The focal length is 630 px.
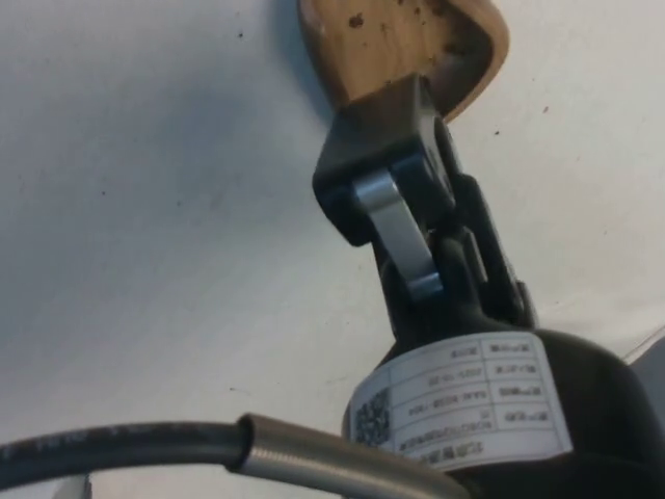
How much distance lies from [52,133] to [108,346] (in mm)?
138

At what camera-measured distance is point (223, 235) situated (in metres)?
0.32

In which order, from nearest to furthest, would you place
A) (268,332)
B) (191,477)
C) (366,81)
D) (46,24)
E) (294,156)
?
(46,24)
(366,81)
(294,156)
(268,332)
(191,477)

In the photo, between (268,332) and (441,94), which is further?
(268,332)

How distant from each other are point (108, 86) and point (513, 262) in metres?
0.27

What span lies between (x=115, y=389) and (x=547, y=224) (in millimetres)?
282

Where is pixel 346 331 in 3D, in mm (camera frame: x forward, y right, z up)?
(410, 8, -46)

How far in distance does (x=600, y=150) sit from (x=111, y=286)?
0.28 meters

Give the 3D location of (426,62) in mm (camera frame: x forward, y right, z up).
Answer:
(264, 38, 82)

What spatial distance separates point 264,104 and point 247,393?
21.8 cm

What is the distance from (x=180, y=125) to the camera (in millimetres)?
272

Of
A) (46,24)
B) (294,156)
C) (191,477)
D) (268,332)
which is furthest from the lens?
(191,477)

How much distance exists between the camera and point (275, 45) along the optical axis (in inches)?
10.25

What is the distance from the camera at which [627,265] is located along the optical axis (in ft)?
1.50

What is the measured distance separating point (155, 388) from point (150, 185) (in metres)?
0.15

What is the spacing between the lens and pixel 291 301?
1.226 ft

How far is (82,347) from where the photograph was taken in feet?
1.14

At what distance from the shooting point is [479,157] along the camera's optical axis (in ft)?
1.11

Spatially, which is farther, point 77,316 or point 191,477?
point 191,477

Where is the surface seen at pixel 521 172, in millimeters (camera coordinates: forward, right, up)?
(358, 105, 50)

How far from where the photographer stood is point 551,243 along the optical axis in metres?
0.41

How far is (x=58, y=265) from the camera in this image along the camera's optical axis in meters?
0.30
